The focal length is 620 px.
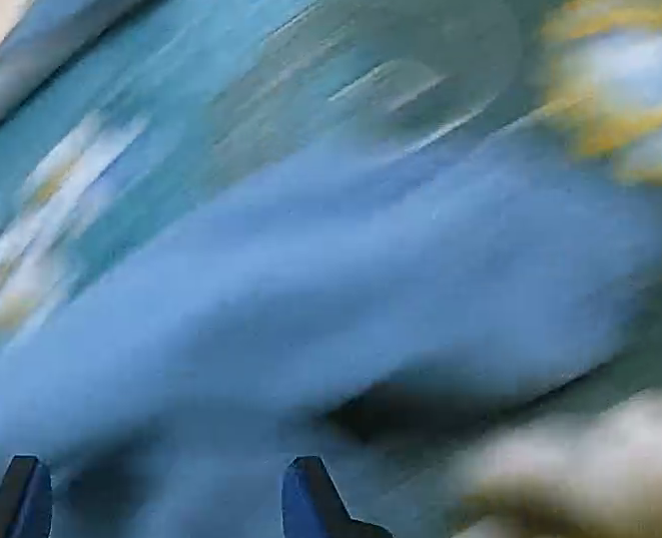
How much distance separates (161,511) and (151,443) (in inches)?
1.17

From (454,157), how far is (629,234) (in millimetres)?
68

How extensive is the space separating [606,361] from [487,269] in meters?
0.049

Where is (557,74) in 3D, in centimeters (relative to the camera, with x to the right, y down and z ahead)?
(8.4, -6.8, 20.2)

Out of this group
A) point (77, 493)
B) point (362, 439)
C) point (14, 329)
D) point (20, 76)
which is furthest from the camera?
point (20, 76)

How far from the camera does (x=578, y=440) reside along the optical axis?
168 mm

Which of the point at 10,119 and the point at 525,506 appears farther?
the point at 10,119

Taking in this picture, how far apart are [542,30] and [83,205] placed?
0.818 ft

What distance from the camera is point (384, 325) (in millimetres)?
208

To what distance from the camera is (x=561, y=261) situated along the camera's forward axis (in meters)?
0.187

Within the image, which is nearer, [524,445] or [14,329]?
[524,445]

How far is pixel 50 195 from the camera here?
0.337 m

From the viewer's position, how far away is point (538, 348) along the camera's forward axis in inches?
7.22

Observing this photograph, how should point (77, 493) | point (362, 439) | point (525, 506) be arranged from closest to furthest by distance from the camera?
point (525, 506)
point (362, 439)
point (77, 493)

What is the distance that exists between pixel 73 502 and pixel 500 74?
26.4cm

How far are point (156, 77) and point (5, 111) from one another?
6.64 inches

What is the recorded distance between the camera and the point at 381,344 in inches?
8.16

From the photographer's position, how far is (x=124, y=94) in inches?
12.72

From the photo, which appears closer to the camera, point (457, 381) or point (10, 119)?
point (457, 381)

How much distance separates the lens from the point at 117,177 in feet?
1.010

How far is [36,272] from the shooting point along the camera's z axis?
32.4 centimetres

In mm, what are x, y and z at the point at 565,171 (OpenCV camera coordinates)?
(80, -32, 193)

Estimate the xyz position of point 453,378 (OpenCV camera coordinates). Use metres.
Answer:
(0.040, 0.034, 0.194)
